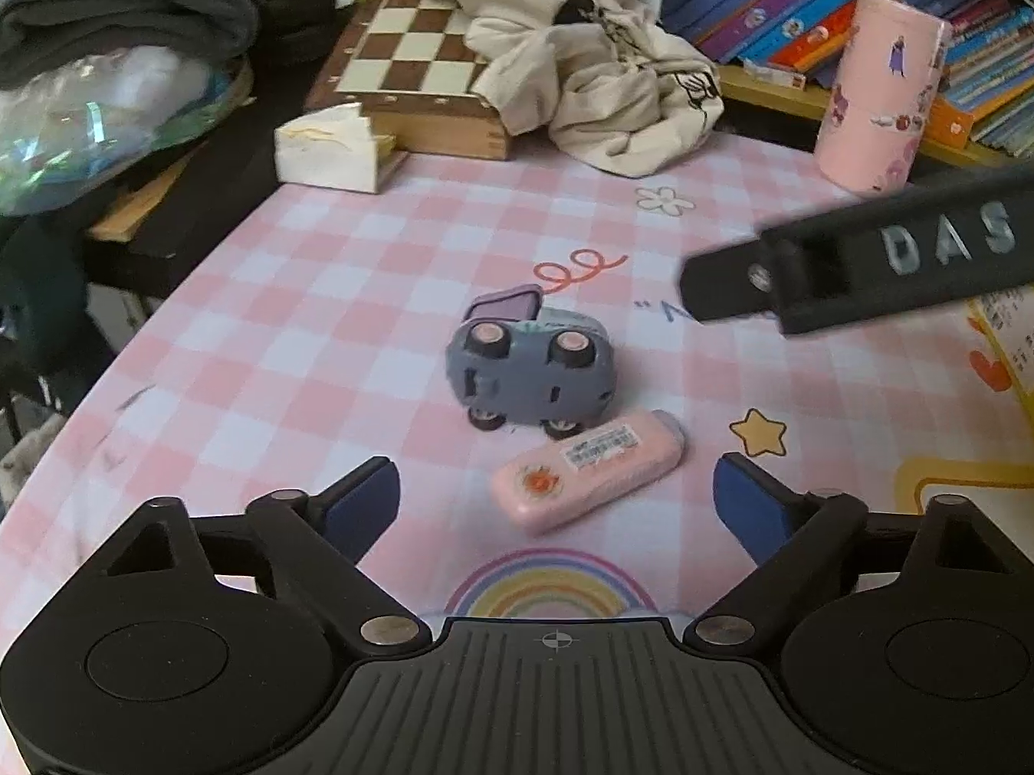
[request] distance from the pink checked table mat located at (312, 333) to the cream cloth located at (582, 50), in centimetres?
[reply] Somewhere around 26.1 centimetres.
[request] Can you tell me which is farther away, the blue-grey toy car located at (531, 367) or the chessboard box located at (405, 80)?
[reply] The chessboard box is further.
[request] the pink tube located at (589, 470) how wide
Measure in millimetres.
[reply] I'd say 26 millimetres.
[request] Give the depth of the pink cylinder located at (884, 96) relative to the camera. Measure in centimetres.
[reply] It's roughly 36.7 centimetres from the lens.
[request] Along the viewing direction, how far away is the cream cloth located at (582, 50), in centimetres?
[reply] It's roughly 36.5 centimetres from the lens.
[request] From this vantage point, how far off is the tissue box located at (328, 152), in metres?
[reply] It's 0.336 metres away.
